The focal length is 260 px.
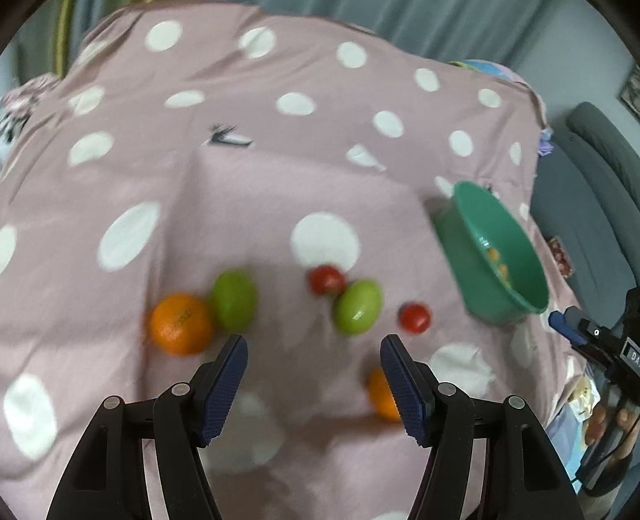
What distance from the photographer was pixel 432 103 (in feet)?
1.623

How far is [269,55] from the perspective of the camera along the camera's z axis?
37.7cm

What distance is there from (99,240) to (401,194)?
0.344m

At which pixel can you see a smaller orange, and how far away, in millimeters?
(380, 393), 158 millimeters

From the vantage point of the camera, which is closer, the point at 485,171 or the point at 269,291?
the point at 269,291

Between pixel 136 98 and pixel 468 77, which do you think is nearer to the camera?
pixel 136 98

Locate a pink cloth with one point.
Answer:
(243,187)

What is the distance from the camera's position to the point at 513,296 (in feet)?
0.672

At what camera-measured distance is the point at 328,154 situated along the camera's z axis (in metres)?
0.354

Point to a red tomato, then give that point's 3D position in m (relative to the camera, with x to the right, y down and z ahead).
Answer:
(327, 279), at (0.006, 0.017, 0.213)

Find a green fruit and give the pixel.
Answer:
(234,300)

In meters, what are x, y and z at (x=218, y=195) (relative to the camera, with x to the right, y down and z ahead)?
(-0.101, -0.065, 0.235)

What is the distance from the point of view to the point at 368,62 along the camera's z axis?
1.439ft

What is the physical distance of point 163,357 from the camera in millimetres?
141

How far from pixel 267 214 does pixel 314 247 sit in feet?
0.191

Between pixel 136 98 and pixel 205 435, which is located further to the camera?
pixel 136 98

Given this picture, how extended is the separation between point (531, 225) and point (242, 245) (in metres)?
0.799

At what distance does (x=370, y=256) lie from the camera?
0.262 m

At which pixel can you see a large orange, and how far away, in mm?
[180, 323], 136 mm

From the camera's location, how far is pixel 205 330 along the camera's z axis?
14.7 centimetres

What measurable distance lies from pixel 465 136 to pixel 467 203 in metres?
0.316

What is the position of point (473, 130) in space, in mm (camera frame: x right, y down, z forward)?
(392, -336, 508)
